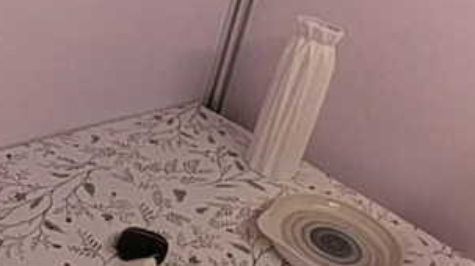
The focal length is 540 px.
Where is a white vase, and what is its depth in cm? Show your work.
Pixel: (300, 85)
Edges: (266, 176), (323, 22)
Span in the image = √((323 − 266)² + (176 − 22)²) = 164 px
True span ≈ 24.3 cm
Depth = focal length × true span / span in the image = 540 × 24.3 / 164 = 80.0 cm
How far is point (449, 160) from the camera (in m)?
0.787
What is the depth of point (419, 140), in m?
0.808
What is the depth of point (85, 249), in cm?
55.0
